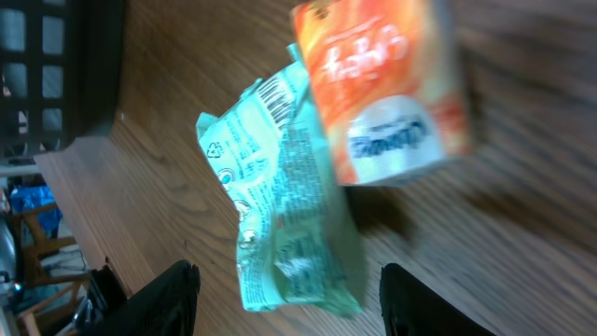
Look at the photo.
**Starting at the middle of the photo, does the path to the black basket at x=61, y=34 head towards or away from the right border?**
away from

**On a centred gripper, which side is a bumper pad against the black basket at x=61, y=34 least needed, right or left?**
right

